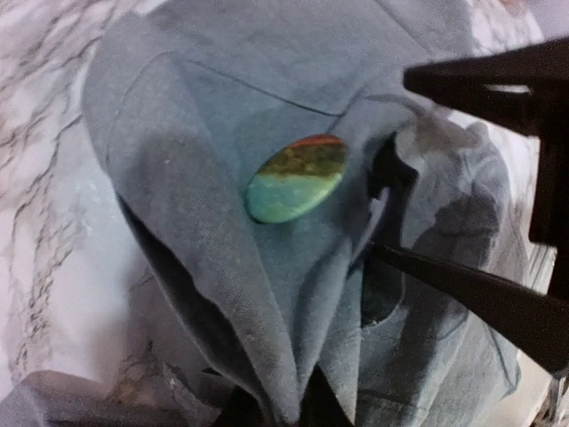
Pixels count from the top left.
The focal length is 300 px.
As far as I can tell, the spot at pixel (270, 398) is 0.064 m from the camera.
As far as I can tell, the spot at pixel (228, 142) is 0.130 m from the camera.
As far as I can tell, the spot at pixel (246, 380) is 0.072 m from the camera.
As far as I can tell, the spot at pixel (44, 314) is 0.102 m from the camera.
As far as I can tell, the spot at pixel (259, 379) is 0.067 m from the camera.
